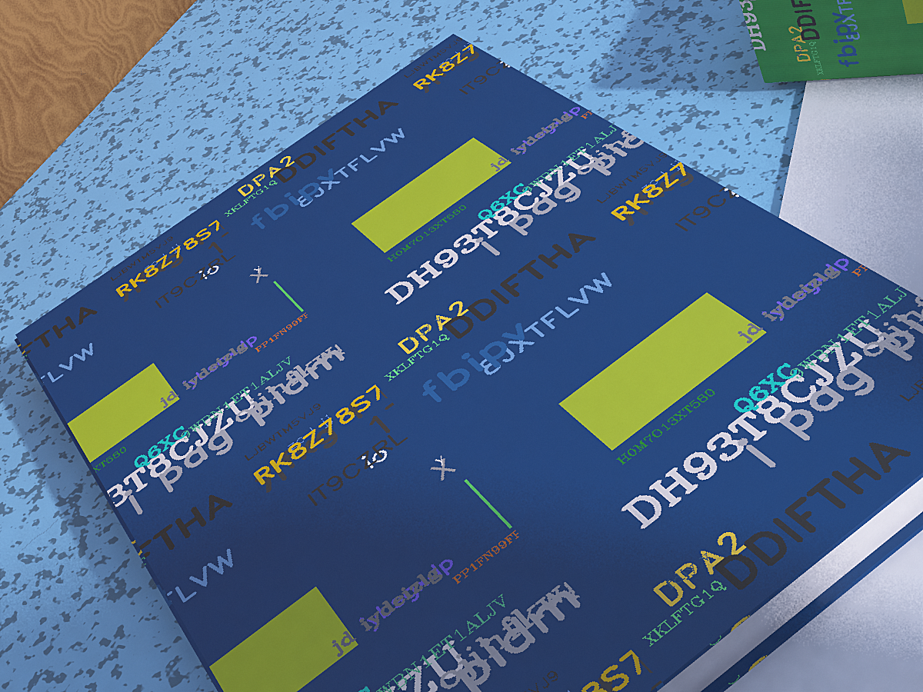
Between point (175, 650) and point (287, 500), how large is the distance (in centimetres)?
3.7

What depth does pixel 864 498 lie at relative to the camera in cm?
23.3

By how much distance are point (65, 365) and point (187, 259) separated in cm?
3.9

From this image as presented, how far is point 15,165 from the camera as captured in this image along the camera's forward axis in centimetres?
57.4

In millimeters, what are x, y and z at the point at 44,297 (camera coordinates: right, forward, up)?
(-114, 403, 13)

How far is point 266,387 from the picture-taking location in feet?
1.02

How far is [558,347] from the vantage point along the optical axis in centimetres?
28.6

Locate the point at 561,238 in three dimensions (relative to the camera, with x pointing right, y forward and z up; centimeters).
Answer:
(2.1, 31.0, 2.3)

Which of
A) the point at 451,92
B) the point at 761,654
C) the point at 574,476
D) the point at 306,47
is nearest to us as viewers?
the point at 761,654

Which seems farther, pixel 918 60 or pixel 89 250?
pixel 89 250

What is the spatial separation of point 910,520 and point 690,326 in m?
0.06

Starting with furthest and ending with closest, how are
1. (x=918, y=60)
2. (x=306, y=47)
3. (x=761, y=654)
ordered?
(x=306, y=47)
(x=918, y=60)
(x=761, y=654)

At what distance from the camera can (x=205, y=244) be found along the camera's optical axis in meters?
0.36

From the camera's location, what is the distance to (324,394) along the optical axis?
0.996 feet

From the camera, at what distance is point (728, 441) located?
0.25 meters

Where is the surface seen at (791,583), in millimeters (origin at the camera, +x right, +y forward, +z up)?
(51, 228, -37)

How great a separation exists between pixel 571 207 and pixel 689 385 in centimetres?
6.6

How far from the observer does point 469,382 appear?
11.36 inches

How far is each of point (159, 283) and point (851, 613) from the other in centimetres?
19.3

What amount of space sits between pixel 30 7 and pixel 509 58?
25.6 centimetres

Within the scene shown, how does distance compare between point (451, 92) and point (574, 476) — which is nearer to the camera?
point (574, 476)

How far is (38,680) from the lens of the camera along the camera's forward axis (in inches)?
11.67

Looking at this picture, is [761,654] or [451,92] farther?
[451,92]
